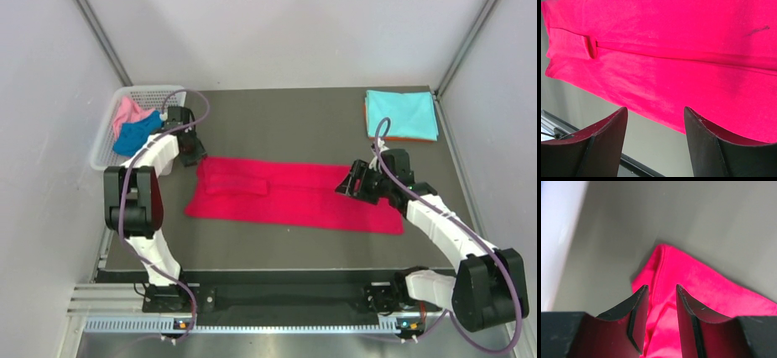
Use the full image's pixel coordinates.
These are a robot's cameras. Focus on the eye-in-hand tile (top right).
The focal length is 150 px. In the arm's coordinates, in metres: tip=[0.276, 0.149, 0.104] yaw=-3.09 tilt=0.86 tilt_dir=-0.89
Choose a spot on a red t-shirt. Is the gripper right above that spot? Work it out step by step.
Red t-shirt: at (670, 55)
Spot straight below the gripper: (689, 92)
Gap right in the image ~ -0.033 m
Gap up in the image ~ 0.056 m
Image right, in the arm's axes = (cos(yaw), sin(yaw)) = (cos(-3.09), sin(-3.09)) = (-0.999, -0.052)
Image up, in the arm's axes = (-sin(yaw), cos(yaw)) = (0.052, -0.999)
Move = gap right * image right + gap up * image up = -0.033 * (-0.999, -0.052) + 0.056 * (0.052, -0.999) = (0.036, -0.054) m
New position = tip + move = (0.276, 0.149) + (0.036, -0.054) = (0.312, 0.095) m
Length of the move = sqrt(0.036**2 + (-0.054)**2) = 0.065 m
Lined up (within 0.02 m)? 0.065 >= 0.02, so no
